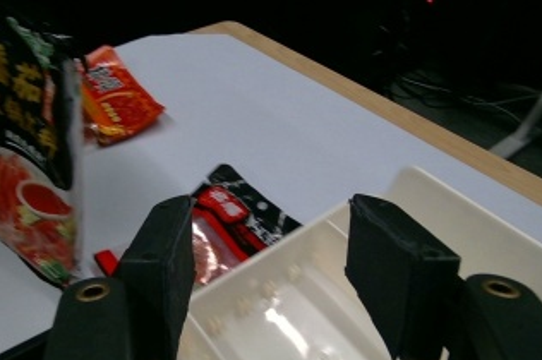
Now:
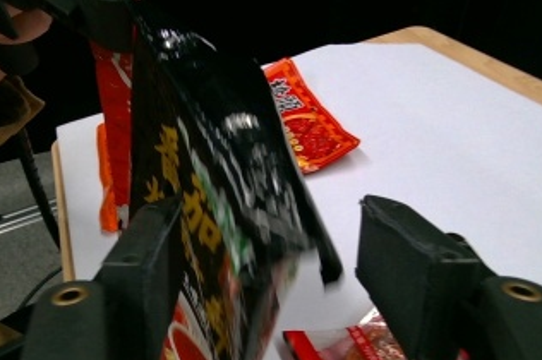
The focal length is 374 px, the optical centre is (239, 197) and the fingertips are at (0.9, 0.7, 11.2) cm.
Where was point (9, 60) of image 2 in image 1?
out of view
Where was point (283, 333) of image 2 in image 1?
[94, 256]
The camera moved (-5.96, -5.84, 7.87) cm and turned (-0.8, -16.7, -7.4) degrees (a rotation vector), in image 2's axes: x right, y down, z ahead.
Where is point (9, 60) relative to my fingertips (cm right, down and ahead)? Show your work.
Same point in image 1: out of view, so can't triangulate
Estimated depth ≈ 21.7 cm
Right of the camera ≈ -13.5 cm
Down from the camera ≈ -8.0 cm
Offset = (right, down, depth) - fingertips = (-13.5, -8.0, 21.7) - (0.9, 0.7, 11.2) = (-14.4, -8.7, 10.5) cm
Between the fingers? no
